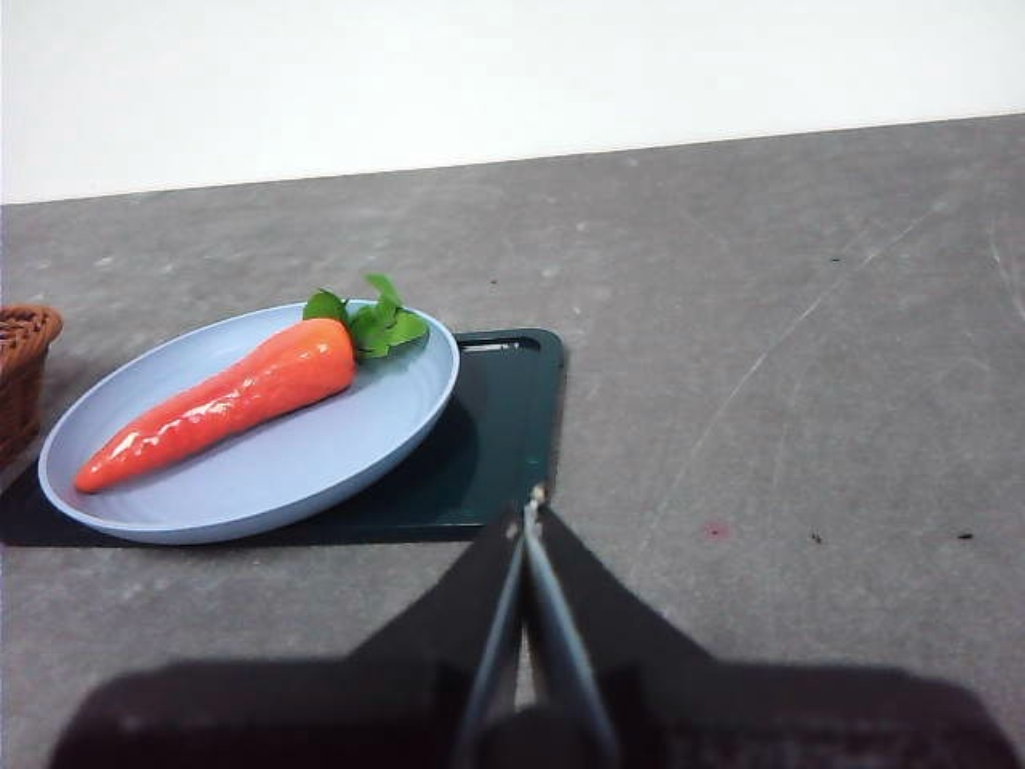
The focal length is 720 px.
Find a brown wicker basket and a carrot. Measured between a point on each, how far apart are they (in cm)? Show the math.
Brown wicker basket: pixel (29, 327), depth ≈ 39.0 cm
Carrot: pixel (305, 364), depth ≈ 36.3 cm
Offset in the image plane ≈ 15.7 cm
Depth offset = 39.0 - 36.3 = 2.7 cm
Total distance = √(offset in the image plane² + depth offset²) = √(15.7² + 2.7²) = 15.9 cm
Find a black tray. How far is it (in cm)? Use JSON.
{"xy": [486, 452], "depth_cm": 34.0}
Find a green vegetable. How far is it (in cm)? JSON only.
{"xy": [378, 327], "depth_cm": 39.4}
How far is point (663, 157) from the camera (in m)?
0.683
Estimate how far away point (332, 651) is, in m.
0.264
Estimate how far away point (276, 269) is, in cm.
57.1
